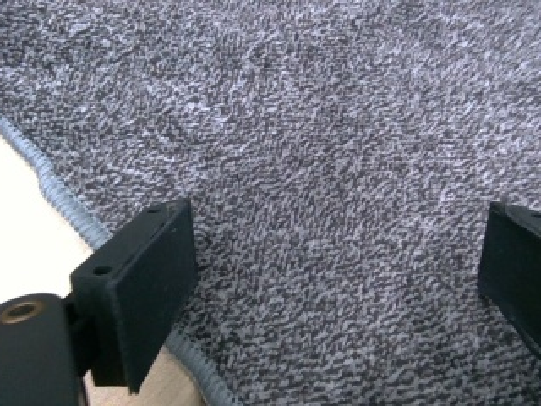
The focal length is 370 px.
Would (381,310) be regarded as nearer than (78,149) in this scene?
Yes

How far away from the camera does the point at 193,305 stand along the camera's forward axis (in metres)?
0.095

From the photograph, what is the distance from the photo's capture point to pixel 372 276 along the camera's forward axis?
10.5cm

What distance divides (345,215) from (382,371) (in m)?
0.045

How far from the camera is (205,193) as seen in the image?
0.117m

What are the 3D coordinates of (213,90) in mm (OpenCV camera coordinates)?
(-20, -40, 133)

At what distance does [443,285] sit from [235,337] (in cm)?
6.1

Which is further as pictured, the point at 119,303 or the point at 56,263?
the point at 56,263

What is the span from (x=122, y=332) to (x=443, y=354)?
82 millimetres

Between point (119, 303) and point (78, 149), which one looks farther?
point (78, 149)

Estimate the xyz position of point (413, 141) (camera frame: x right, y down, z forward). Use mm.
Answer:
(50, -21, 123)

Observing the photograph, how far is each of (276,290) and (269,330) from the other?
0.011 metres

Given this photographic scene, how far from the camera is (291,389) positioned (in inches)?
3.72

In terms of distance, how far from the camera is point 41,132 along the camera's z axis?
0.412ft

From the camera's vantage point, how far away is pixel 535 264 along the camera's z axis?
0.069m

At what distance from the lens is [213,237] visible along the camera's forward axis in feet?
0.355

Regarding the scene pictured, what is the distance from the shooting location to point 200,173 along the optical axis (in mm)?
120
